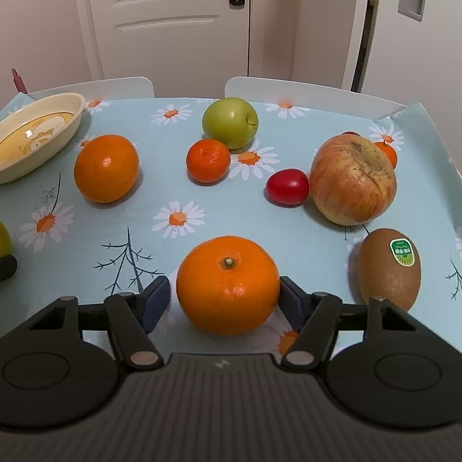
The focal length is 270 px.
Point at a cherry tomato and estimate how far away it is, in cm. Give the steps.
Location: (287, 186)
Opposite edges: (287, 168), (287, 204)
Size in pixels = 204 - 168 = 36 px
Physical size ~ 2.9 cm
Depth = focal length * physical size / size in pixels = 270 * 2.9 / 36 = 21.8 cm
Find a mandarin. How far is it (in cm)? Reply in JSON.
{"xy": [228, 286], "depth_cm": 11.2}
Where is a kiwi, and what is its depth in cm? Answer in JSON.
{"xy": [388, 258], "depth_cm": 14.0}
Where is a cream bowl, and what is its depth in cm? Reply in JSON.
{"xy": [25, 140], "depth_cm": 30.1}
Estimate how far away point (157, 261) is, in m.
0.184
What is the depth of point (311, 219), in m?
0.207
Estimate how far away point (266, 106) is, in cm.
32.8
